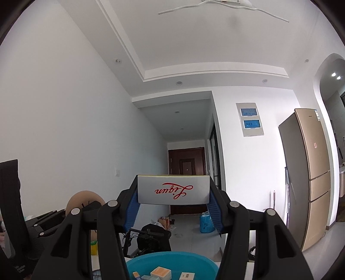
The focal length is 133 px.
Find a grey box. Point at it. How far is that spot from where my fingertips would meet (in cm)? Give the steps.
Where the fingertips would meet: pixel (173, 180), depth ≈ 12.9 cm
Grey box: pixel (173, 189), depth ≈ 10.0 cm
Ahead = object depth - fingertip depth = 10.0 - 12.9 = -2.9 cm
Right of the fingertips ≈ 0.1 cm
Down from the fingertips ≈ 0.0 cm
Straight-line distance = √(ahead² + right² + down²) = √((-2.9)² + 0.1² + 0.0²) = 2.9 cm
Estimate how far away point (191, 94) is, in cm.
193.4
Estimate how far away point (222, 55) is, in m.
1.394
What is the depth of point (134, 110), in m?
2.104
